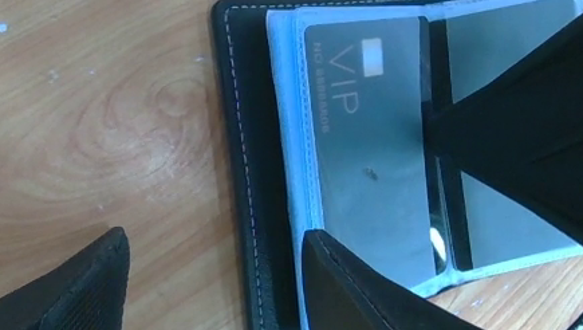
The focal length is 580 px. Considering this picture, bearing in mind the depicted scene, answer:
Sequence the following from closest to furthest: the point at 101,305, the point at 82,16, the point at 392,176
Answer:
the point at 101,305 → the point at 82,16 → the point at 392,176

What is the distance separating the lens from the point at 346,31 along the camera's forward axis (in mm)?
169

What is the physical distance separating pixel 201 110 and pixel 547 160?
3.60 inches

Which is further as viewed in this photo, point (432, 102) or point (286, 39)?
point (432, 102)

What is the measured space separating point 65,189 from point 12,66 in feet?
0.107

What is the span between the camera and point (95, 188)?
0.144 metres

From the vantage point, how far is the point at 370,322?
0.088m

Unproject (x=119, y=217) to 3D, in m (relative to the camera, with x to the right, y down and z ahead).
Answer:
(-0.045, 0.014, 0.148)

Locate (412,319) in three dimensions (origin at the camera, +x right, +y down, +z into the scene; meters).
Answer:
(0.018, 0.023, 0.091)

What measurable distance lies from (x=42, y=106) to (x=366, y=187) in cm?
9.6

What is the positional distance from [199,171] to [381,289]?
72 millimetres

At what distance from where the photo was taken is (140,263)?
0.152 meters

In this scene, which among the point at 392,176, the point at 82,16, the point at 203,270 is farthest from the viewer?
the point at 392,176

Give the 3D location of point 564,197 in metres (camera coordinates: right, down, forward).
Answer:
(0.068, 0.008, 0.156)

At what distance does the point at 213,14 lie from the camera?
158mm

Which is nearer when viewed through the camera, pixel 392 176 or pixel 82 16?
pixel 82 16

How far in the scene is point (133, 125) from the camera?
14.9 cm

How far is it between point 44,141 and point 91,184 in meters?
0.016

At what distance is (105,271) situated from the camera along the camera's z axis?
11.9cm

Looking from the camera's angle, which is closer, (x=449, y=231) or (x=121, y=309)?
(x=121, y=309)

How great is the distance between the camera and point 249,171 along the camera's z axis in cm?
16.1

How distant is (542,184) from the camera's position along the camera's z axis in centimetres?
16.1

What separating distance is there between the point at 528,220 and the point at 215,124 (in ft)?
0.407
